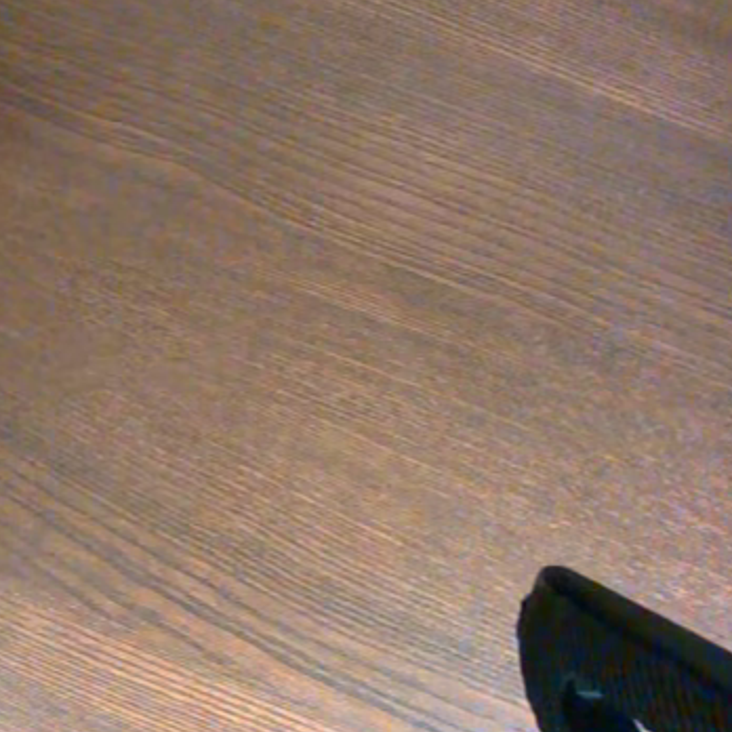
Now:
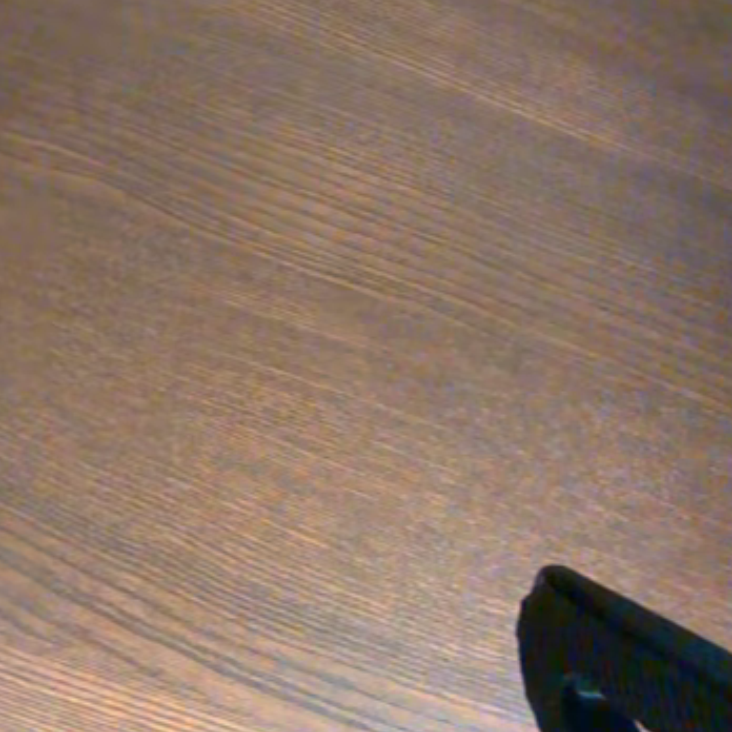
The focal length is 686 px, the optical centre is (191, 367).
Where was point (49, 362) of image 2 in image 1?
[126, 346]
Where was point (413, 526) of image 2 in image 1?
[491, 528]
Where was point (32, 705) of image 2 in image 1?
[100, 684]
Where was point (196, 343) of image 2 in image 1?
[273, 332]
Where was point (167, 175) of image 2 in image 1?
[248, 161]
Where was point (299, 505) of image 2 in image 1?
[374, 500]
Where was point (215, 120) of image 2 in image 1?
[299, 106]
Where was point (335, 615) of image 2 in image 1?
[407, 613]
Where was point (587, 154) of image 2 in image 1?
[695, 145]
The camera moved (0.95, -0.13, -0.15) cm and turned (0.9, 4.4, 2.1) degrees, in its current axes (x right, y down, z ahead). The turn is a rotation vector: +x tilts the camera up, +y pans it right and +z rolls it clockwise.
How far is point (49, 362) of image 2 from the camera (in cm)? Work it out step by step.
In image 1: (126, 346)
Lens distortion: small
Without the rotation = (126, 346) rotated by (-0.9, -4.4, -2.1) degrees = (72, 360)
Parallax in x = 72 - 49 = 23 px
Pixels from centre = 72 - 191 = -119 px
Depth = (focal length * move right - pixels from centre * move ahead) / parallax = (686 * 0.95 - (-119) * (-0.15)) / 23 = (651.7 - 17.85) / 23 = 633.85 / 23 = 27.6 cm
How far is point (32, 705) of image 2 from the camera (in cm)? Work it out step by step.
In image 1: (100, 684)
Lens distortion: small
Without the rotation = (100, 684) rotated by (-0.9, -4.4, -2.1) degrees = (57, 705)
Parallax in x = 57 - 32 = 25 px
Pixels from centre = 57 - 191 = -134 px
Depth = (focal length * move right - pixels from centre * move ahead) / parallax = (686 * 0.95 - (-134) * (-0.15)) / 25 = (651.7 - 20.1) / 25 = 631.6 / 25 = 25.3 cm
